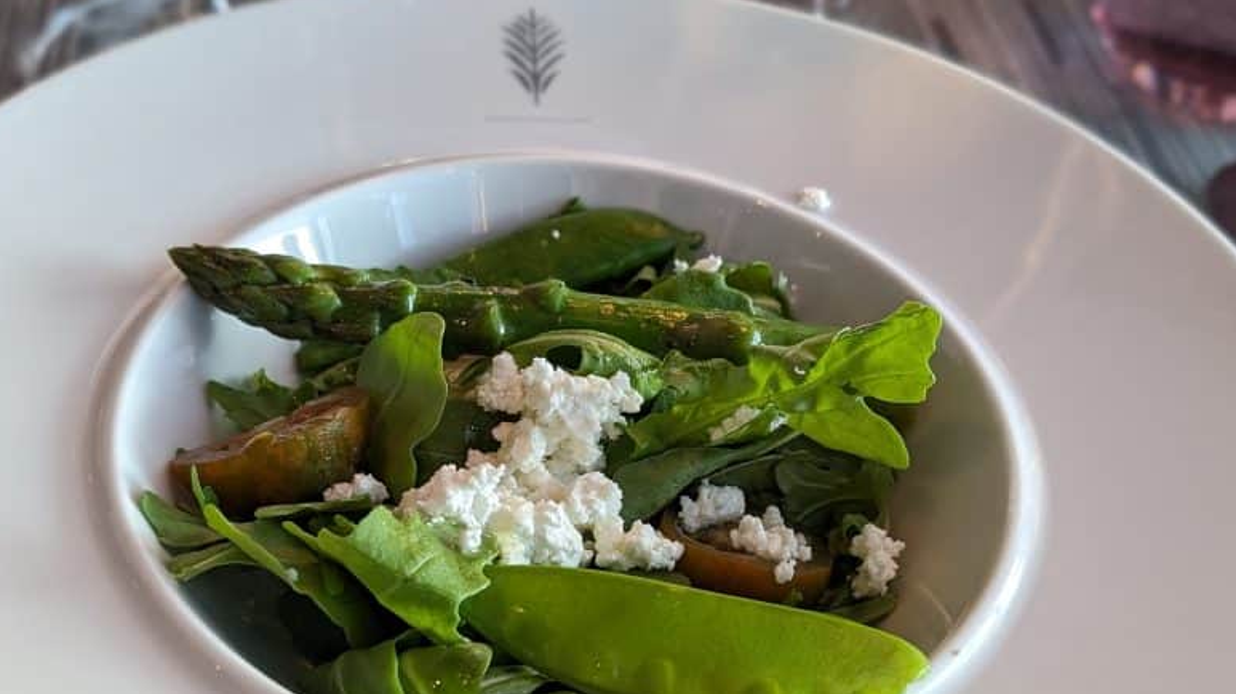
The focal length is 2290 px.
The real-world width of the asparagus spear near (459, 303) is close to 12 mm.
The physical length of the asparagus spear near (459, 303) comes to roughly 110 mm.
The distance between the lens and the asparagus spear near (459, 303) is 392 mm.
